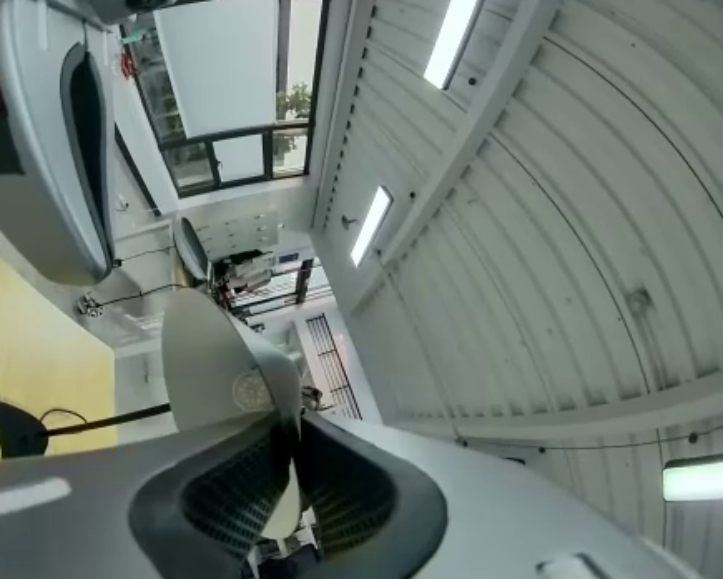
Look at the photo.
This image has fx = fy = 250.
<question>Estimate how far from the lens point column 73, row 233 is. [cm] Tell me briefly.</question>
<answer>The depth of point column 73, row 233 is 4.8 centimeters.</answer>
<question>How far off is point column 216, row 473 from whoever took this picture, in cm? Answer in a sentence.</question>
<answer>Along the camera's viewing axis, point column 216, row 473 is 5.6 centimeters out.</answer>
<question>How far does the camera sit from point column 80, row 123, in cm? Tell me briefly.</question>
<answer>The depth at point column 80, row 123 is 5.1 centimeters.</answer>
